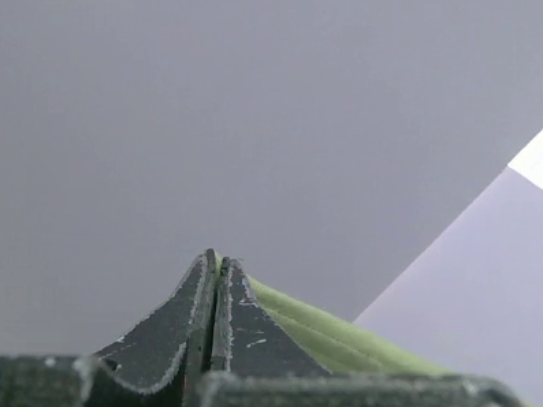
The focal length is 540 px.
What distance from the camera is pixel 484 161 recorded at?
1047 millimetres

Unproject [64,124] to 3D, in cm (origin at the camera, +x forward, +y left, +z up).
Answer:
(68.7, 27.1, 10.3)

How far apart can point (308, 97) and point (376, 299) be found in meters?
0.513

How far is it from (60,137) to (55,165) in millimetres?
43

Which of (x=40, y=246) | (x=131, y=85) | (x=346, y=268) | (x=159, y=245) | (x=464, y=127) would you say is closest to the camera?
(x=131, y=85)

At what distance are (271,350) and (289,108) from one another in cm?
74.5

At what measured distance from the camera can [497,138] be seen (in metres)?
1.027

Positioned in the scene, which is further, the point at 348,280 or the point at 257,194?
the point at 348,280

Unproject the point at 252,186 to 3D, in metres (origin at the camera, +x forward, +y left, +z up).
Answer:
(0.856, 0.031, 0.027)

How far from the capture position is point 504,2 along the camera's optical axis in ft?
2.843

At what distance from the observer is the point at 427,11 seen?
0.816m

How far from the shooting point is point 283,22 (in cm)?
73.4

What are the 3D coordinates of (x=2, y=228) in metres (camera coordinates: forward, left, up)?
(0.727, 0.377, -0.035)

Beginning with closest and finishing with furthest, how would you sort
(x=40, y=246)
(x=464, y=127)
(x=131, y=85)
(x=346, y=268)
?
(x=131, y=85) < (x=40, y=246) < (x=464, y=127) < (x=346, y=268)

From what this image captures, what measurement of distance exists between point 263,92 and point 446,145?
389mm

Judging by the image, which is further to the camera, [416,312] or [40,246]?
[416,312]

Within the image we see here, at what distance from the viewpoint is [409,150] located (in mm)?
952

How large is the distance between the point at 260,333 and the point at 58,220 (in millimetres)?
731

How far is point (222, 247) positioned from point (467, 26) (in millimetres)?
531

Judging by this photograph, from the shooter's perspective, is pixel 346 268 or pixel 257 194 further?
pixel 346 268

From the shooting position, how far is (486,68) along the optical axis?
0.925 m

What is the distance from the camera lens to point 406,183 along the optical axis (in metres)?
0.992

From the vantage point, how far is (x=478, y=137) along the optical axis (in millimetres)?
1002
